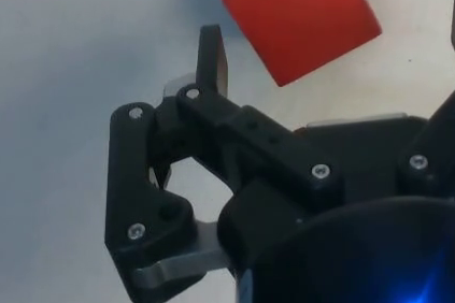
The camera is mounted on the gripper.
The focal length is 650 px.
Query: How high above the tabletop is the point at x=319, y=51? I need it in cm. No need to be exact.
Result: ~5 cm.
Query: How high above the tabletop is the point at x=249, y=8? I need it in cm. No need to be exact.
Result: ~5 cm.
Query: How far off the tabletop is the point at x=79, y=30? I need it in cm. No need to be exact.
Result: ~0 cm.
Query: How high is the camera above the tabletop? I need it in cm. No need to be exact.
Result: ~29 cm.
